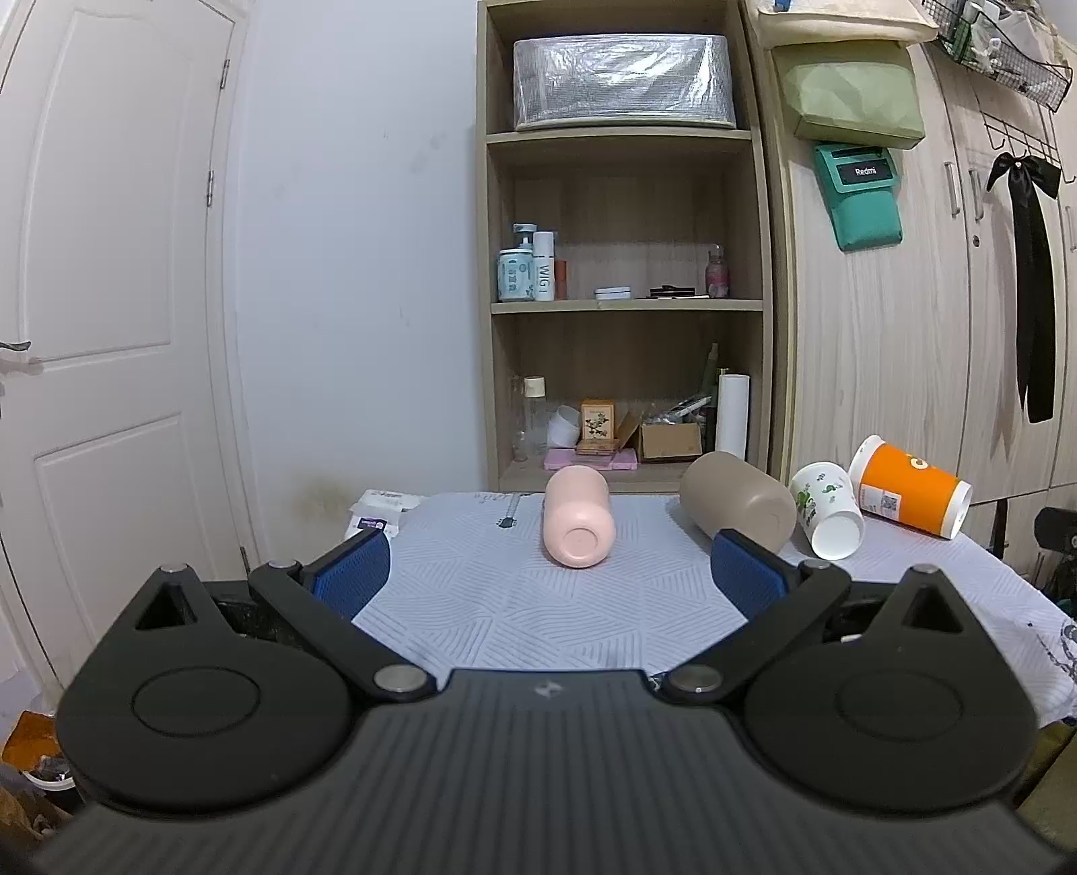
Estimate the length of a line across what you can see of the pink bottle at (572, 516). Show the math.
True size ≈ 5.5 cm
Endpoints: (544, 516), (612, 516)
Size in pixels = 612 − 544 = 68 px
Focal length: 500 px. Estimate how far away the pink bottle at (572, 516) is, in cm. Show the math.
Depth = focal length × true size ÷ size in pixels = 500 × 5.5 ÷ 68 = 40.4 cm
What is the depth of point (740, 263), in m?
0.894
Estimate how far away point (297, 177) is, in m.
1.159
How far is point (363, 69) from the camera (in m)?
1.081
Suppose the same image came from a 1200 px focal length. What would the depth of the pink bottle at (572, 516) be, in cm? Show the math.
Depth = focal length × true size ÷ size in pixels = 1200 × 5.5 ÷ 68 = 97.1 cm
